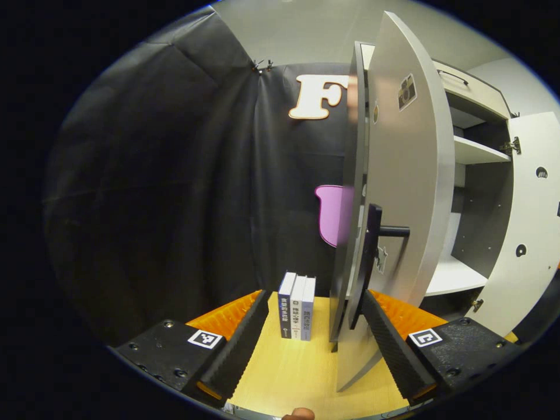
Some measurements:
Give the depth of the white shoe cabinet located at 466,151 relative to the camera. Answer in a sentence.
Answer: It's 0.291 metres away.
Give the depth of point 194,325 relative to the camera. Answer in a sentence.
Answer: It's 0.083 metres away.
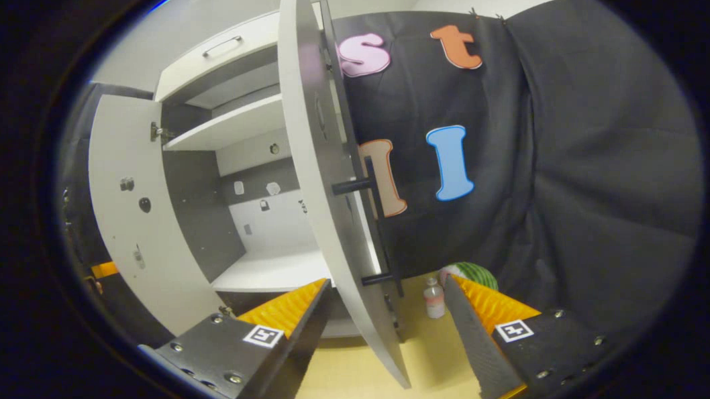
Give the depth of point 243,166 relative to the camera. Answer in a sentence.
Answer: It's 0.686 metres away.
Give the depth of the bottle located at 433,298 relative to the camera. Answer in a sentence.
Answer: It's 0.669 metres away.
